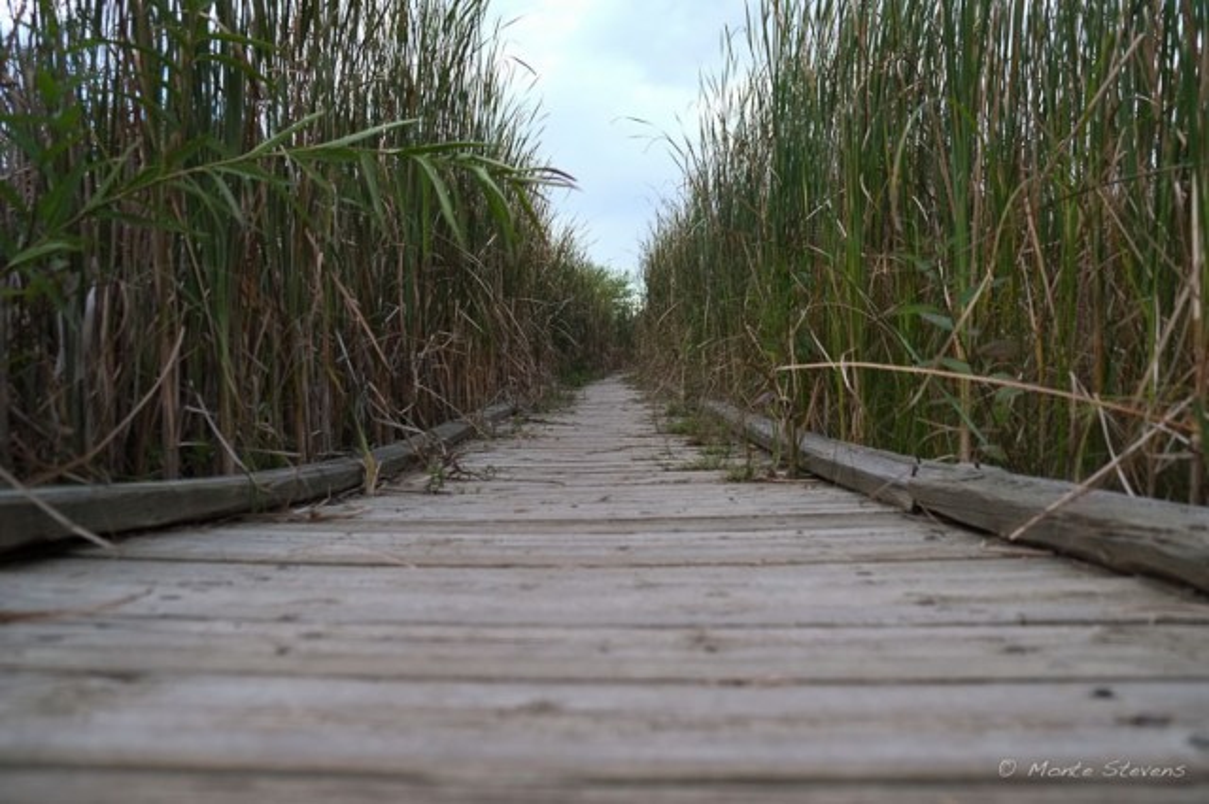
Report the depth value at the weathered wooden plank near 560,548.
1.48 m.
